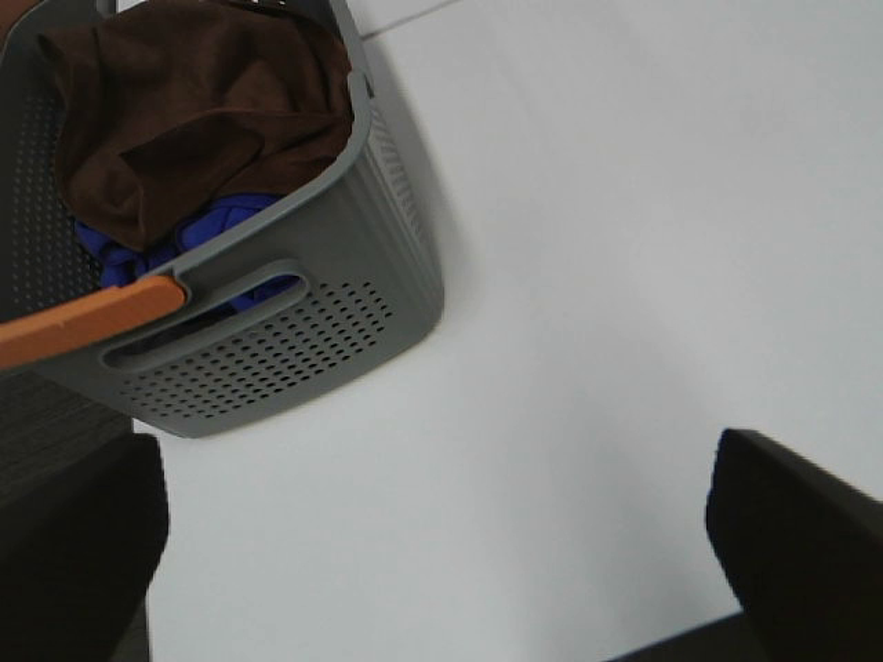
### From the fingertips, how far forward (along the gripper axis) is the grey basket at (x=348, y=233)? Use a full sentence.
To be level with the grey basket, the gripper must still advance 10.0 inches.

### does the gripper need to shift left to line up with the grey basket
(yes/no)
yes

